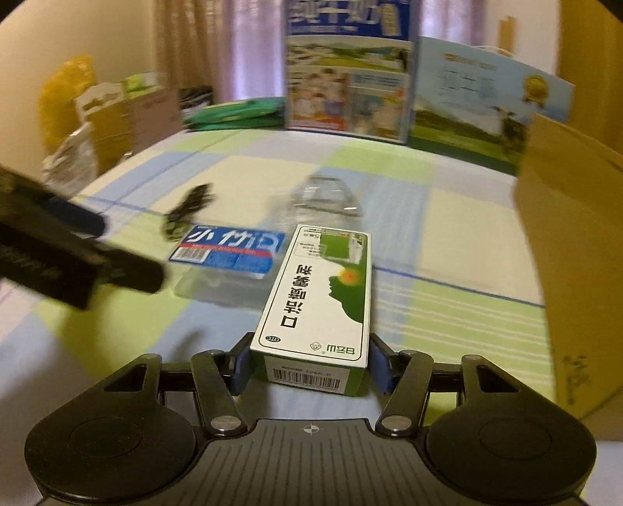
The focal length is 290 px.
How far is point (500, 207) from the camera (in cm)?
29.8
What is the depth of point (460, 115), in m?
0.366
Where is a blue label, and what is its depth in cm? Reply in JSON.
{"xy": [243, 250], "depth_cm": 18.7}
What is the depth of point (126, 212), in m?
0.287
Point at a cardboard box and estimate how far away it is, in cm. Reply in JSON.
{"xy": [312, 334], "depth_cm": 12.3}
